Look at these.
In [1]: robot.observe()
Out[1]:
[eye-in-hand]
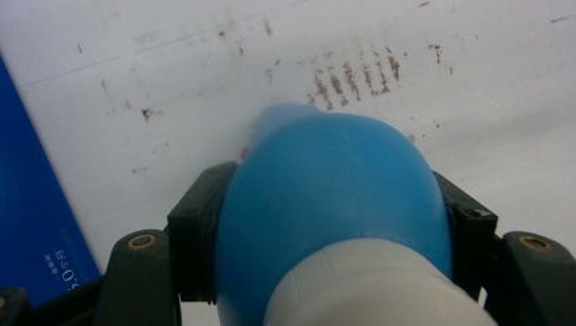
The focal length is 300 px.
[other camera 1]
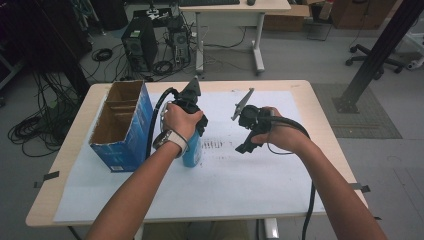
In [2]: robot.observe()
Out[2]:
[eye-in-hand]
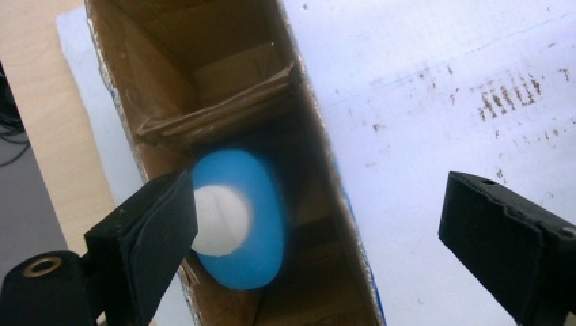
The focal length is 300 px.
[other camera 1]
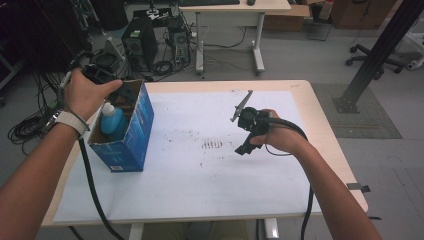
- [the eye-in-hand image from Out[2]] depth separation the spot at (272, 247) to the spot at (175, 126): 2.5 cm
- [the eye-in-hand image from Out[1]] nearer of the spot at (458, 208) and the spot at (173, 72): The spot at (458, 208)
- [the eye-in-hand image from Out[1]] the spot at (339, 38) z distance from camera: 20.9 cm
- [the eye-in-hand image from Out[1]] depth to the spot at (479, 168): 23.7 cm
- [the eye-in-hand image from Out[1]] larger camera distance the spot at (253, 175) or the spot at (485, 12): The spot at (485, 12)
